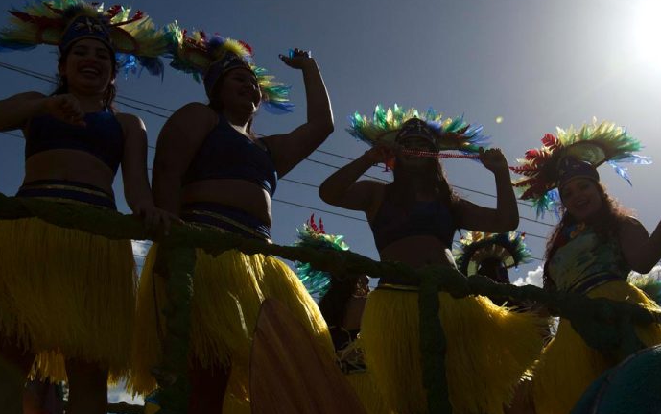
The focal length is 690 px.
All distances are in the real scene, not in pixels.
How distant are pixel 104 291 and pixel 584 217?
2534 millimetres

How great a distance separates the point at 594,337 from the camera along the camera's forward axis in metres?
2.05

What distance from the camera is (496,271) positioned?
17.4 ft

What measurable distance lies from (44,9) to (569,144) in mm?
2918

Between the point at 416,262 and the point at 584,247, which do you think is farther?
the point at 584,247

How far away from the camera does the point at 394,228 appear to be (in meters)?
3.07

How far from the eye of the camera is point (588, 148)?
13.3 ft

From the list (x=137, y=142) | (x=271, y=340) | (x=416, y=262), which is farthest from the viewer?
(x=416, y=262)

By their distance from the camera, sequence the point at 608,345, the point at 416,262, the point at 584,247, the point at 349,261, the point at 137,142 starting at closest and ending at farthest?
the point at 349,261 < the point at 608,345 < the point at 137,142 < the point at 416,262 < the point at 584,247

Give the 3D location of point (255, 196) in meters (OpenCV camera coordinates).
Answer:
(-0.27, -0.04, 2.49)

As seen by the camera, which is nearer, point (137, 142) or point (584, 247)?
point (137, 142)

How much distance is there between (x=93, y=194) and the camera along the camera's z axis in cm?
222

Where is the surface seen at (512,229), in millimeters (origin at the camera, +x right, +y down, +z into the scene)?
(885, 107, 3334)

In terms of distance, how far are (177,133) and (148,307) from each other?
647 mm

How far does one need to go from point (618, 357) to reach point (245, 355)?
1182 mm

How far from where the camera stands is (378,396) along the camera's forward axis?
13.7 feet

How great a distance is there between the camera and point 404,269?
1756 mm

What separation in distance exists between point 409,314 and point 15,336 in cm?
146

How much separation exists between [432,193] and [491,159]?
0.33 m

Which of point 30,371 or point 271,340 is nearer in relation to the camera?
point 271,340

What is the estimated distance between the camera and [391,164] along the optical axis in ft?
11.2

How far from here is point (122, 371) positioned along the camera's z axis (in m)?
2.06

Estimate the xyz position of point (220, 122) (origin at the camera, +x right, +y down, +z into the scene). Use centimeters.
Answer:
(-42, -32, 262)
